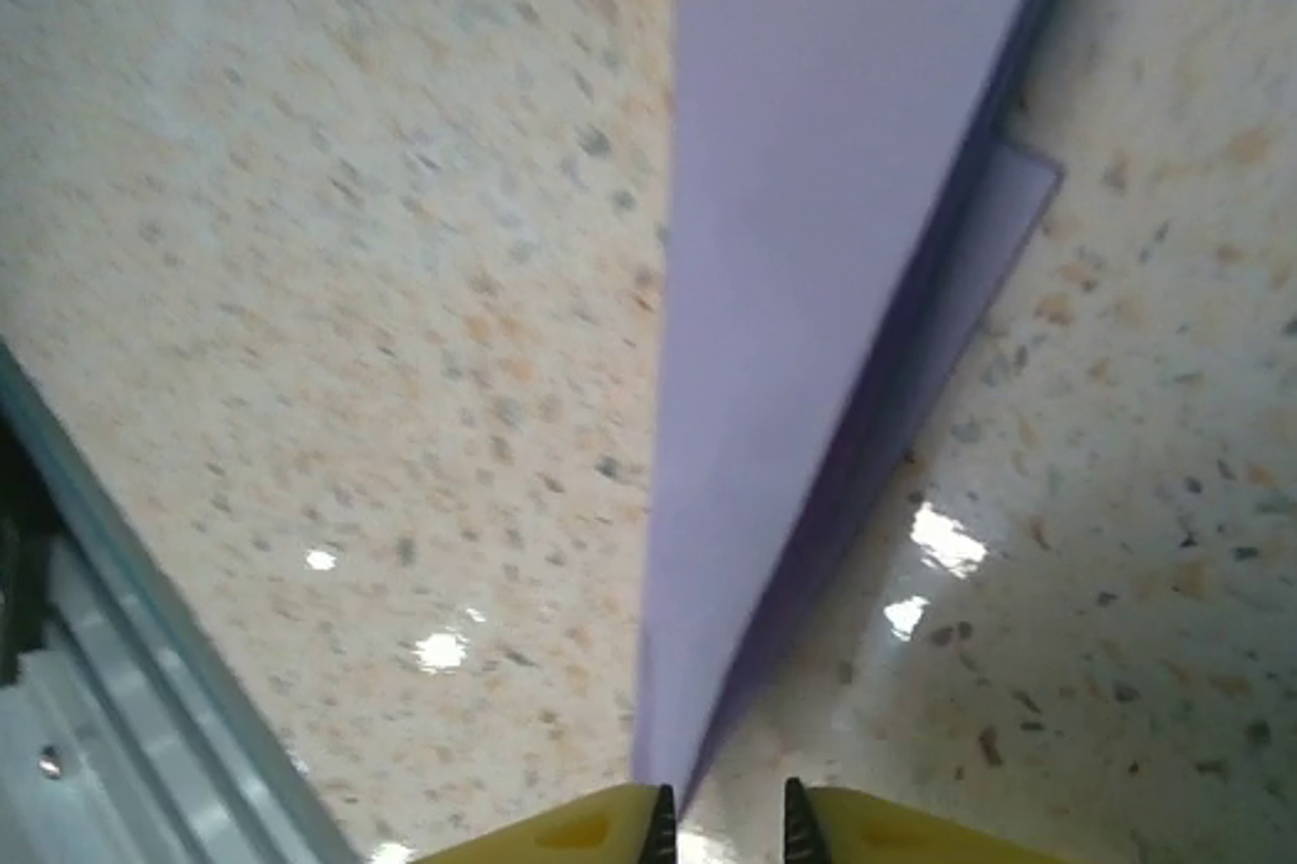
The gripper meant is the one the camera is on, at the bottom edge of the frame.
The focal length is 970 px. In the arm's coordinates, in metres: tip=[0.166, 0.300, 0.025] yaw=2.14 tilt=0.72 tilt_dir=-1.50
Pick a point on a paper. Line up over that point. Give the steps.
Paper: at (857, 6)
Where the gripper would land: (836, 763)
Gap right in the picture ~ 0.004 m
Gap up in the picture ~ 0.078 m
Picture right, in the arm's axes = (cos(yaw), sin(yaw)) = (cos(2.14), sin(2.14)) = (-0.539, 0.842)
Picture up, in the arm's axes = (-sin(yaw), cos(yaw)) = (-0.842, -0.539)
Move = gap right * picture right + gap up * picture up = 0.004 * (-0.539, 0.842) + 0.078 * (-0.842, -0.539) = (-0.068, -0.039) m
New position = tip + move = (0.166, 0.300) + (-0.068, -0.039) = (0.098, 0.261) m
Length of the move = sqrt((-0.068)**2 + (-0.039)**2) = 0.078 m
Already lined up (within 0.02 m)? 0.078 >= 0.02, so no
